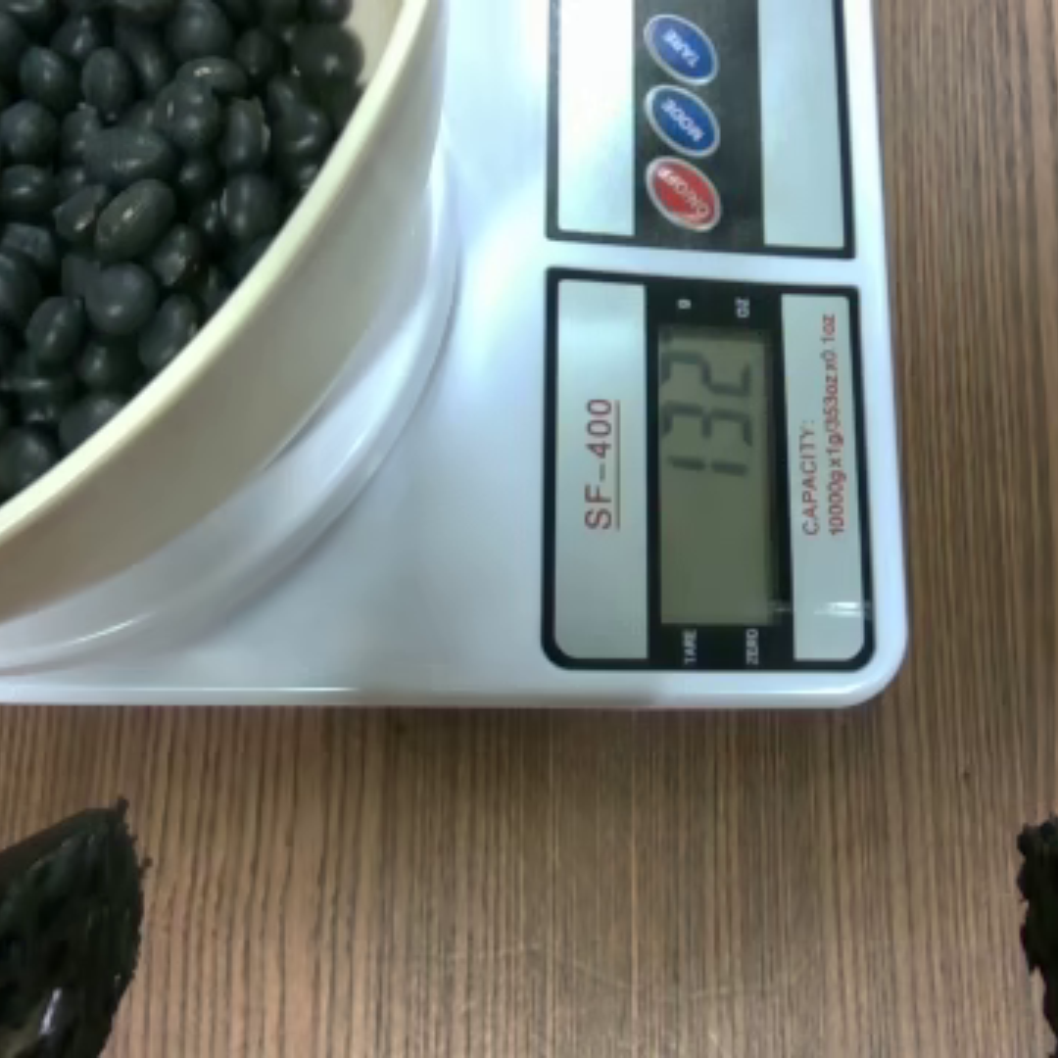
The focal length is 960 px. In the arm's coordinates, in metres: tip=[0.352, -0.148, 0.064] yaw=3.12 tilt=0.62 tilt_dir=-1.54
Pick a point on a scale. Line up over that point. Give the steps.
Scale: at (574, 515)
Going straight down, the gripper lands at: (612, 788)
Offset right in the image ≈ -0.006 m
Offset up in the image ≈ 0.046 m
Image right, in the arm's axes = (cos(yaw), sin(yaw)) = (cos(3.12), sin(3.12)) = (-1.000, 0.022)
Image up, in the arm's axes = (-sin(yaw), cos(yaw)) = (-0.022, -1.000)
Move = offset right · image right + offset up · image up = -0.006 · (-1.000, 0.022) + 0.046 · (-0.022, -1.000) = (0.005, -0.046) m
Goal = tip + move = (0.352, -0.148) + (0.005, -0.046) = (0.357, -0.194) m
Distance to move = √(0.005² + (-0.046)²) = 0.046 m
Lined up before moving (within 0.02 m)? 0.046 ≥ 0.02, so no
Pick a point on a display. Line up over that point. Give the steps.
Display: at (709, 362)
Going straight down, the gripper lands at: (612, 788)
Offset right in the image ≈ 0.016 m
Offset up in the image ≈ 0.073 m
Image right, in the arm's axes = (cos(yaw), sin(yaw)) = (cos(3.12), sin(3.12)) = (-1.000, 0.022)
Image up, in the arm's axes = (-sin(yaw), cos(yaw)) = (-0.022, -1.000)
Move = offset right · image right + offset up · image up = 0.016 · (-1.000, 0.022) + 0.073 · (-0.022, -1.000) = (-0.018, -0.073) m
Goal = tip + move = (0.352, -0.148) + (-0.018, -0.073) = (0.334, -0.221) m
Distance to move = √((-0.018)² + (-0.073)²) = 0.075 m
Lined up before moving (within 0.02 m)? 0.075 ≥ 0.02, so no
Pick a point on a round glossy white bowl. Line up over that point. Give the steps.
Round glossy white bowl: at (121, 486)
Going straight down, the gripper lands at: (612, 788)
Offset right in the image ≈ -0.038 m
Offset up in the image ≈ 0.034 m
Image right, in the arm's axes = (cos(yaw), sin(yaw)) = (cos(3.12), sin(3.12)) = (-1.000, 0.022)
Image up, in the arm's axes = (-sin(yaw), cos(yaw)) = (-0.022, -1.000)
Move = offset right · image right + offset up · image up = -0.038 · (-1.000, 0.022) + 0.034 · (-0.022, -1.000) = (0.037, -0.035) m
Goal = tip + move = (0.352, -0.148) + (0.037, -0.035) = (0.389, -0.183) m
Distance to move = √(0.037² + (-0.035)²) = 0.051 m
Lined up before moving (within 0.02 m)? 0.051 ≥ 0.02, so no
